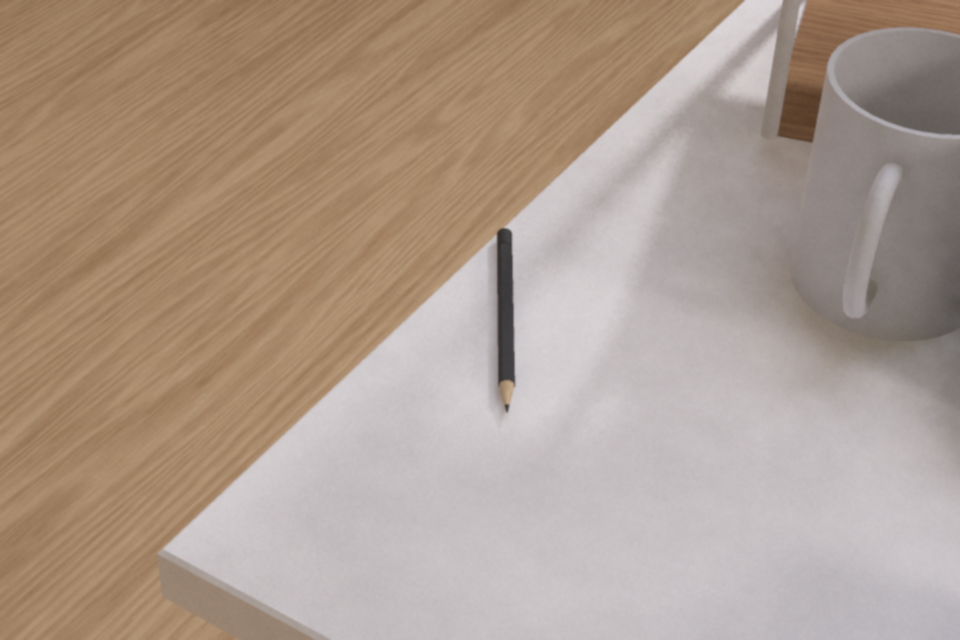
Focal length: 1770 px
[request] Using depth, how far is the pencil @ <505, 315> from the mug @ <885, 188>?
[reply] About 0.182 meters.
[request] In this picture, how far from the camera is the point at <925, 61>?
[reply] Looks like 0.829 meters.
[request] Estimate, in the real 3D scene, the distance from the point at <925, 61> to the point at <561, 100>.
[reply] approx 1.578 meters
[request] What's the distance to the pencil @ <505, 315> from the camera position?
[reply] I'd say 0.818 meters.
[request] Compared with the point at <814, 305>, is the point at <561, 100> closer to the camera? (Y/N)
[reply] N
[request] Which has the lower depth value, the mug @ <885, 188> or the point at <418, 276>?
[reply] The mug @ <885, 188> is nearer the lens.
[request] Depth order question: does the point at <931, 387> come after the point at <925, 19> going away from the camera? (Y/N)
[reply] N
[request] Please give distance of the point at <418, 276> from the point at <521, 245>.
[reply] It comes to 1.225 meters.
